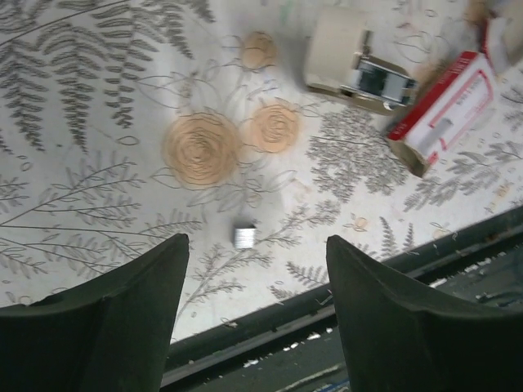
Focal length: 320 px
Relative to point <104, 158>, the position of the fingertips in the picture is lower.
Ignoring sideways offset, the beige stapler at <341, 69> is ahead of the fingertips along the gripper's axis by 1.7 centimeters.
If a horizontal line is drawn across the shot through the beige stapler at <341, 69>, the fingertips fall below it.
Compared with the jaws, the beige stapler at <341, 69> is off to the right.
